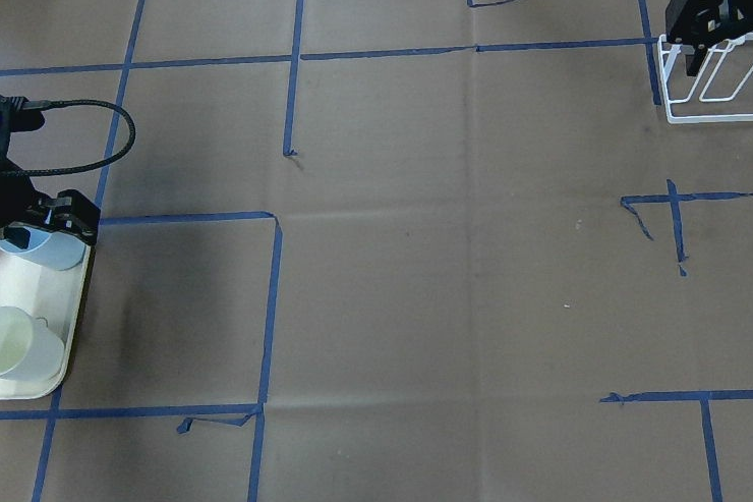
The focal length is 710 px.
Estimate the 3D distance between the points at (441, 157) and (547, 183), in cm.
14.1
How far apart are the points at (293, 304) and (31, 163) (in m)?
0.425
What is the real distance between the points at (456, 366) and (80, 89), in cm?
65.7
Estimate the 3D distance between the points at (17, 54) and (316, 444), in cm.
73.3
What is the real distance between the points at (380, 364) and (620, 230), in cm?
32.7
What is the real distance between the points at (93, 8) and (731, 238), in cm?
95.0
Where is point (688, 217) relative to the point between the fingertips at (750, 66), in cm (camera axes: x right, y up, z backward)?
5.0, -11.8, -30.4
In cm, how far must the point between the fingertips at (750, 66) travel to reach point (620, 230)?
33.3
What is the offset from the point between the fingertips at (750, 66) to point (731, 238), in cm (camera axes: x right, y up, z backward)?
9.7, -14.4, -29.2
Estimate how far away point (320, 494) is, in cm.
75.5
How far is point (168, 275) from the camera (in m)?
0.869
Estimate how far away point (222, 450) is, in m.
0.778
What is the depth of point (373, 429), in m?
0.778
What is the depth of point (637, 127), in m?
0.916
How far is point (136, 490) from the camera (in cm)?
76.9
